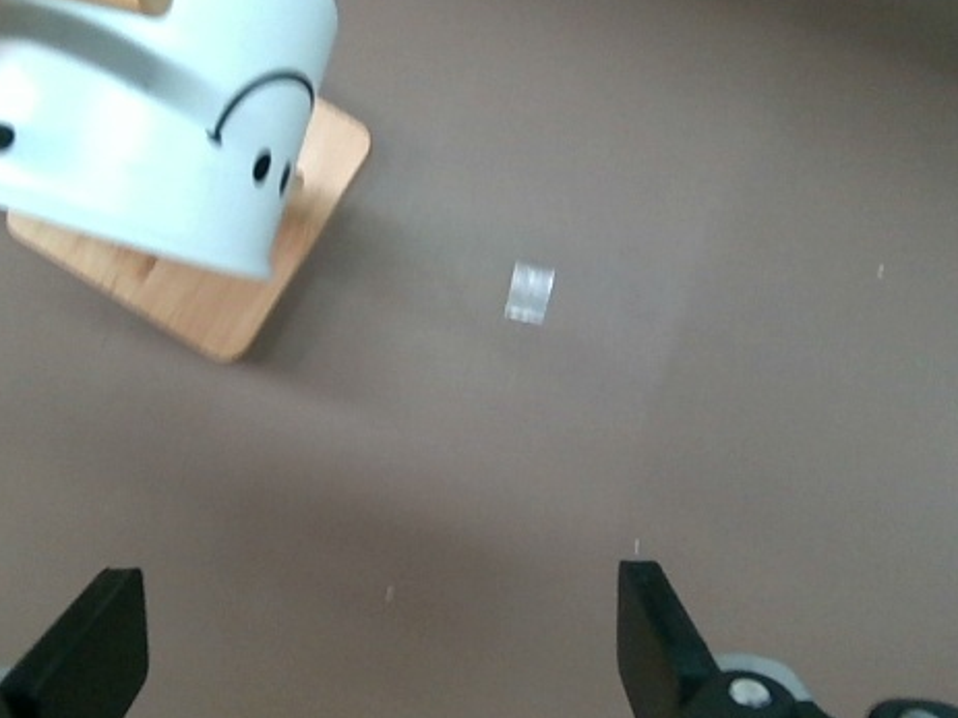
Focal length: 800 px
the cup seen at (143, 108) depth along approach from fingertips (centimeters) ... 3.6
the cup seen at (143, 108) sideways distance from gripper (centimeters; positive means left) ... 6.0
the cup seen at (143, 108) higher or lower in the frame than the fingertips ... higher
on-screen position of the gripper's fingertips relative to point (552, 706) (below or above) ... above
